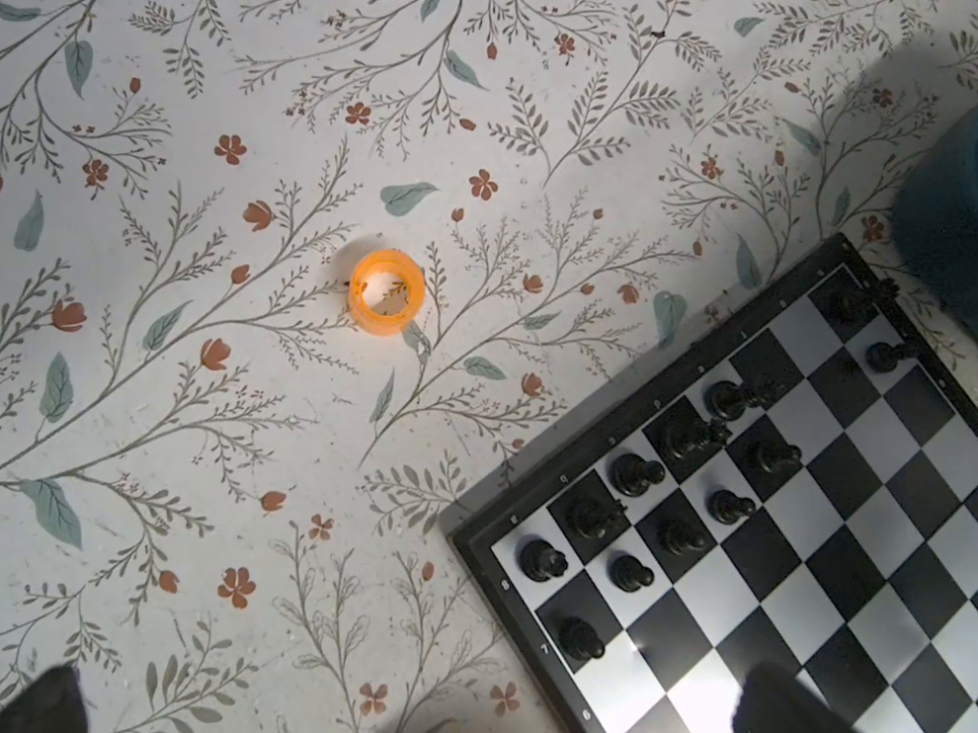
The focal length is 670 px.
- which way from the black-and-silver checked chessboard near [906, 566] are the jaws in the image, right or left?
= left
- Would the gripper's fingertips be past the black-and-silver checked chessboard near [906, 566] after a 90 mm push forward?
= No.
